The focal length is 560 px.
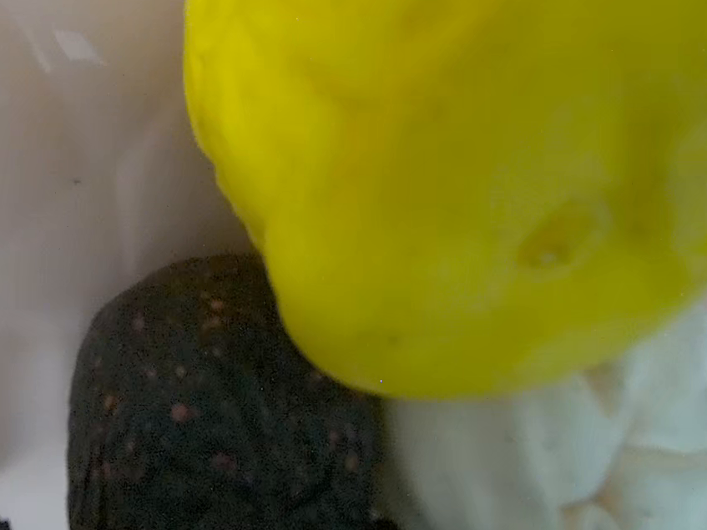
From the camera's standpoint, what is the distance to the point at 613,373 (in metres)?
0.087

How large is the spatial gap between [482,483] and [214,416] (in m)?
0.039

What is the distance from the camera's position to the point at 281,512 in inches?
3.06

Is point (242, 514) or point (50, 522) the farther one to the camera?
point (50, 522)

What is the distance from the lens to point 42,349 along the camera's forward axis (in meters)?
0.099

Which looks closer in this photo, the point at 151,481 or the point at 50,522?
the point at 151,481

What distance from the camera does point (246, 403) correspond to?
3.01 inches

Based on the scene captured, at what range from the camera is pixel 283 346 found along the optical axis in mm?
81

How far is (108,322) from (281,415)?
1.11 inches

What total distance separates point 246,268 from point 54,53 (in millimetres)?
42

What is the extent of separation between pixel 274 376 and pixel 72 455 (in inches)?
1.27

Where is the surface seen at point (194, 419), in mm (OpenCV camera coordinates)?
(-22, 19, 74)

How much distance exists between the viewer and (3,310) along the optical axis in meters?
0.089

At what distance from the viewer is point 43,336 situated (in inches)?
3.85

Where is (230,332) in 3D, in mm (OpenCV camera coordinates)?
(-18, 9, 79)

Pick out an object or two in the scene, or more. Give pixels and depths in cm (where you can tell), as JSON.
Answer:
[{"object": "yellow fruit", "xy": [489, 69]}, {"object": "dark oval fruit", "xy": [204, 459], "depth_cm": 7.4}]

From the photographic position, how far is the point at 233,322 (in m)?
0.079
